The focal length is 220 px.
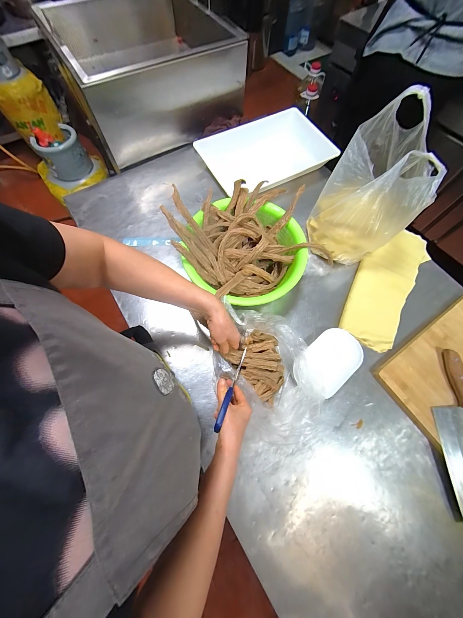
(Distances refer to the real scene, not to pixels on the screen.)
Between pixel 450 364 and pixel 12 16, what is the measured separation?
10.141 feet

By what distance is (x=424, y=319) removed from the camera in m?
0.571

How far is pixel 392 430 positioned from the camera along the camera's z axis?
46.3 centimetres

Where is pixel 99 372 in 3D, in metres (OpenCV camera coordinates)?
(-0.109, 0.052, 0.179)

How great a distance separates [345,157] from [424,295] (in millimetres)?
419

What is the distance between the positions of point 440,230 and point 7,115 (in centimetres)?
287.0

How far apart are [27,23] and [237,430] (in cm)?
280.9

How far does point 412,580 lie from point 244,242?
2.400 feet

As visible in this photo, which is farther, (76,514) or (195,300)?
(195,300)

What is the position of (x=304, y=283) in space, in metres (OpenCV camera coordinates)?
(0.198, -0.069, 0.590)

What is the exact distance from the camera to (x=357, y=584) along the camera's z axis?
15.27 inches

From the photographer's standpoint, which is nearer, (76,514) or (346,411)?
(76,514)

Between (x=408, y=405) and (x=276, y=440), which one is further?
(x=408, y=405)

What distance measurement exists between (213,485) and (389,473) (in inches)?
14.79

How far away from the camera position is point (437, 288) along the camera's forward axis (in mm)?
603

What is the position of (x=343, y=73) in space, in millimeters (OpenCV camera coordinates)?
(664, -1391, 1291)

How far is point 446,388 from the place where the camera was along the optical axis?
0.478 meters

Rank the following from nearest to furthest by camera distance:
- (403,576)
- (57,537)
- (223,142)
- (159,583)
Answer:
(57,537)
(159,583)
(403,576)
(223,142)

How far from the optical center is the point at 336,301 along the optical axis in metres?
0.570

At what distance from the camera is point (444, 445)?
44.5 centimetres

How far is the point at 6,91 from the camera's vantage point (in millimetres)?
1368

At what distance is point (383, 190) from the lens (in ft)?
1.610

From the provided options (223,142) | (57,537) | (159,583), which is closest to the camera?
(57,537)
